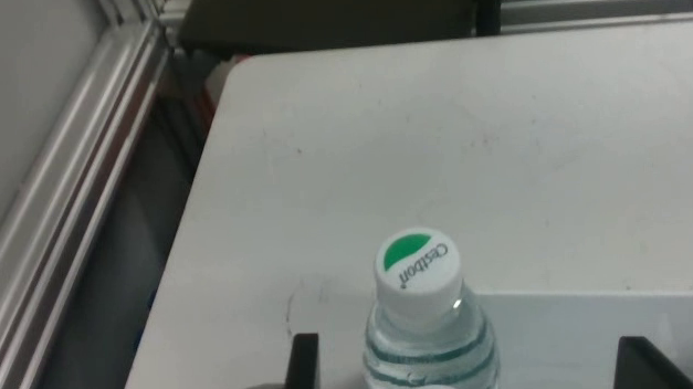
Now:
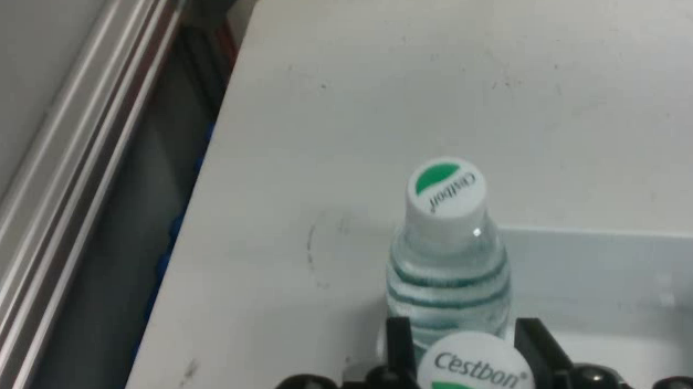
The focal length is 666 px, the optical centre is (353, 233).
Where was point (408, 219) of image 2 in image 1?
[378, 295]
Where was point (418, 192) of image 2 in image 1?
[386, 267]
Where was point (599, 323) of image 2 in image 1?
[594, 387]
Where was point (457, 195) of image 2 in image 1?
[428, 268]
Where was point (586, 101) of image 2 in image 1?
[564, 155]
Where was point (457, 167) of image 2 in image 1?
[428, 238]
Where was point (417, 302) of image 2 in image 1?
[395, 380]
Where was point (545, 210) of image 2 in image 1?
[530, 268]
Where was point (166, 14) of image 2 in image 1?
[141, 86]
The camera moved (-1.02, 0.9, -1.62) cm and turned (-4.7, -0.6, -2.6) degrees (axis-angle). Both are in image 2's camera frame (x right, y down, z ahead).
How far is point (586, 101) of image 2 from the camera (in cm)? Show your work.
Same point in image 1: (564, 155)
Lens distortion: small
Without the rotation = (564, 155) rotated by (4.7, 0.6, 2.6) degrees = (579, 109)
Parallax in y = 109 - 101 = 8 px, too small to triangulate
Estimated depth ≈ 53.2 cm
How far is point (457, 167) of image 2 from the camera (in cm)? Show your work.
Same point in image 1: (428, 238)
Lens distortion: small
Without the rotation = (428, 238) rotated by (4.7, 0.6, 2.6) degrees = (436, 187)
Parallax in x = 436 - 457 = -21 px
Pixels from centre = 436 - 353 = 83 px
Depth = (focal length × move right - pixels from centre × move ahead) / parallax = (666 × (-1.02) - 83 × (-1.62)) / (-21) = (-679.32 - (-134.46)) / (-21) = -544.86 / (-21) = 25.9 cm
